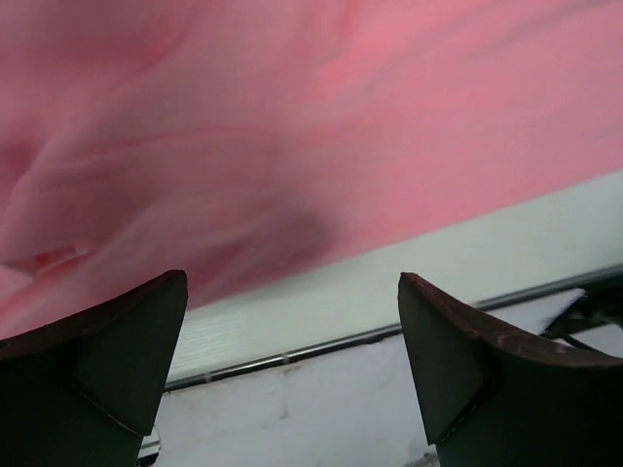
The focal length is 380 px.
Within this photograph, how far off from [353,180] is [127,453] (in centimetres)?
13.8

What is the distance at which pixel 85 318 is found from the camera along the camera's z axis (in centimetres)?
9.6

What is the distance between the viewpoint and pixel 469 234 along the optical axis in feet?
0.811

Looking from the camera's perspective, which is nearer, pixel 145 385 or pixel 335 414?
pixel 145 385

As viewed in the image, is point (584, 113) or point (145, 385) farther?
point (584, 113)

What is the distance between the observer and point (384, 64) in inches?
5.93

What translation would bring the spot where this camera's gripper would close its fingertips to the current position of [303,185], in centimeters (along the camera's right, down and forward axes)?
(0.5, -4.0, 2.6)

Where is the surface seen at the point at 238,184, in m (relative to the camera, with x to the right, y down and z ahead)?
(-0.028, -0.022, 0.163)

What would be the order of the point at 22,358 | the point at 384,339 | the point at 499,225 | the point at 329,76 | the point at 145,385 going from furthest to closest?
the point at 384,339, the point at 499,225, the point at 329,76, the point at 145,385, the point at 22,358

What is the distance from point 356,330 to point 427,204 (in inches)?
4.31

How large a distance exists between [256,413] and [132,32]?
27.2 cm

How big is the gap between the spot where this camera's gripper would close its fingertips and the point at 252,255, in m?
0.047

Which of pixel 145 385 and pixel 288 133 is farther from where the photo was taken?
pixel 288 133

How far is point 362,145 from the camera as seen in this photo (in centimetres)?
17.2

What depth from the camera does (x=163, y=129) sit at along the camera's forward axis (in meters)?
0.137

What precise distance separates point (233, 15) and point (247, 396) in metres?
0.242

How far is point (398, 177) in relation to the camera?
19.2 cm

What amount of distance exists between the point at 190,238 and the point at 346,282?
0.334ft

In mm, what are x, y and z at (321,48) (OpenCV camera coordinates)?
(6, -69, 138)

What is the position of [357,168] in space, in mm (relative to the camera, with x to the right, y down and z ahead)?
(25, -32, 180)

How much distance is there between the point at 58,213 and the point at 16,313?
0.059 meters

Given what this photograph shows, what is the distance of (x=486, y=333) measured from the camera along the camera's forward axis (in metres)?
0.085

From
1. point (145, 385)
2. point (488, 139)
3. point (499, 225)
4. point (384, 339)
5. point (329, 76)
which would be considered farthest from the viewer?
point (384, 339)

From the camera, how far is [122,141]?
135mm

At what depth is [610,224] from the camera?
12.05 inches

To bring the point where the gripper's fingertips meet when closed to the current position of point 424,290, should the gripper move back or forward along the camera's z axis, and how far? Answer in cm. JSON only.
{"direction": "back", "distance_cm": 3.0}

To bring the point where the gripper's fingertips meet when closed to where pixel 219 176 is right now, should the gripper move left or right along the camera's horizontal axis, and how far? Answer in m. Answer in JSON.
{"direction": "left", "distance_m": 0.029}
